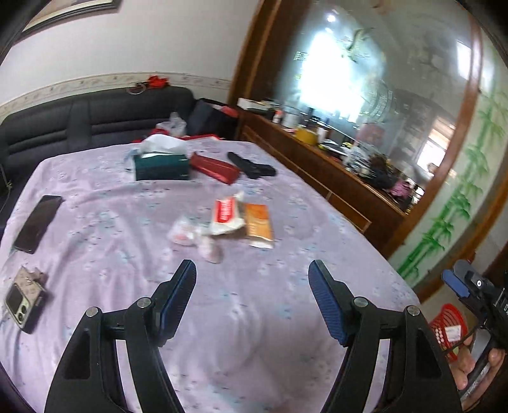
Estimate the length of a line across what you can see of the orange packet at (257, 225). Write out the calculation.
Physical size ≈ 5.5 cm
Opposite edges: (245, 227), (271, 224)
Size in pixels = √((271 - 245)² + (227 - 224)²) = 26 px
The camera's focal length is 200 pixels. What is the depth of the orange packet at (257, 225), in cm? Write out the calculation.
Depth = focal length · physical size / size in pixels = 200 · 5.5 / 26 = 42.3 cm
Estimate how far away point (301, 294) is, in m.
0.32
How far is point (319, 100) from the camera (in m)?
0.91
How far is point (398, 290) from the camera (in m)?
0.36
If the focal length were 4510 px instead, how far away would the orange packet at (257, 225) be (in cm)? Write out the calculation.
Depth = focal length · physical size / size in pixels = 4510 · 5.5 / 26 = 954.0 cm
